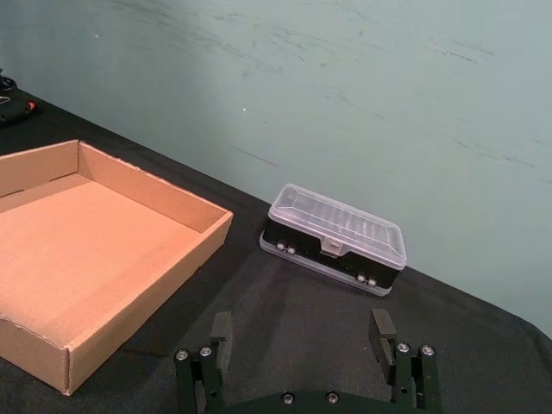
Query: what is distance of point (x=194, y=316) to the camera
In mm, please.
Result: 272 mm
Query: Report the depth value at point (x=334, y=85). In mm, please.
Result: 650 mm
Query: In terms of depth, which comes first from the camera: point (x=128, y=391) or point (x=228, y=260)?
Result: point (x=128, y=391)
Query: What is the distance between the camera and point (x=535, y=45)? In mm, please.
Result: 525 mm
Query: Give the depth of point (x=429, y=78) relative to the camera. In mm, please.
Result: 591 mm
